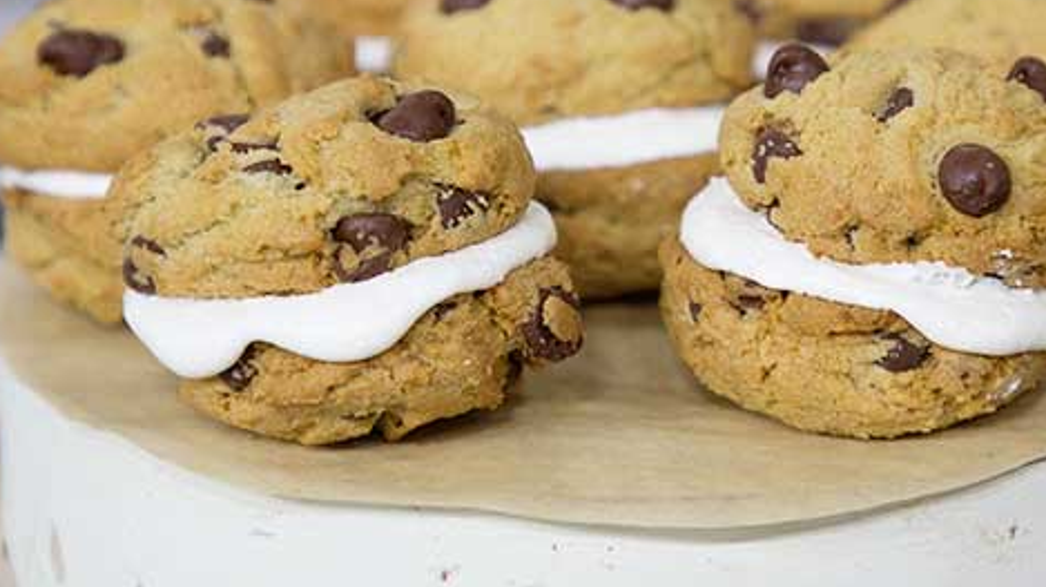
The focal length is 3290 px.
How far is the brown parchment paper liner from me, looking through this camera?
22.4 inches

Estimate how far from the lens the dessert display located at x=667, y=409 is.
22.6 inches

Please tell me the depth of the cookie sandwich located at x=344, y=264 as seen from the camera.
21.7 inches

